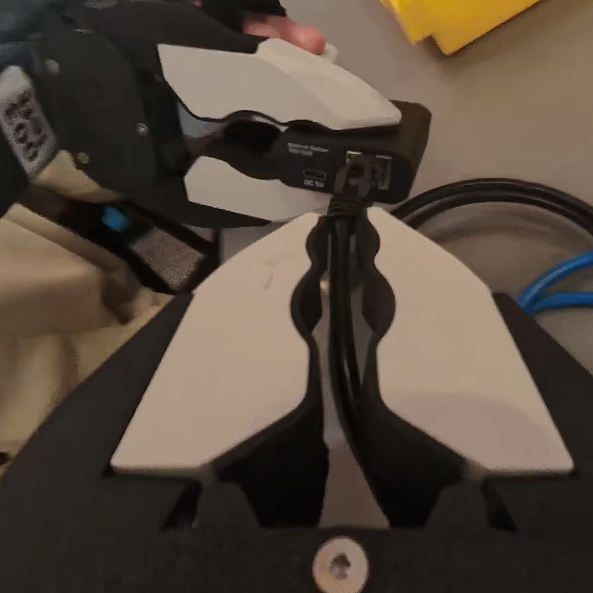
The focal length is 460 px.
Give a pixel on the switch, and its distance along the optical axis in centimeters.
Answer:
(357, 164), 15.2 centimeters

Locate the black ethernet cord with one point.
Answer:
(348, 326)

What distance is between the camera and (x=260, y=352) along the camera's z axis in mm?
83

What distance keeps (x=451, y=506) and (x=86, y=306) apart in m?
0.352

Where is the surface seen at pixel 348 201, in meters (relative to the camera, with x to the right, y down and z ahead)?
(0.018, -0.031, 0.141)

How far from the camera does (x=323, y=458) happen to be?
0.232 meters

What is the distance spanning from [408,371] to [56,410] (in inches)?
2.20

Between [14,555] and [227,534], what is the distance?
2.6cm

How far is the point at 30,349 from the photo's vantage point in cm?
32.6

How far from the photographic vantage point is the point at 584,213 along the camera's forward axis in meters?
0.193

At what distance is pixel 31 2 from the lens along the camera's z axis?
372.5 centimetres

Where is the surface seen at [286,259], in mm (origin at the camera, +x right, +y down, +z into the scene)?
(-1, -9, 105)

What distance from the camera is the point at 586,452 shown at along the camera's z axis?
0.063 metres

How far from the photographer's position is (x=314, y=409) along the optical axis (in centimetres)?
7.4

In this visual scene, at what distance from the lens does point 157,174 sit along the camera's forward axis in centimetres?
20.6
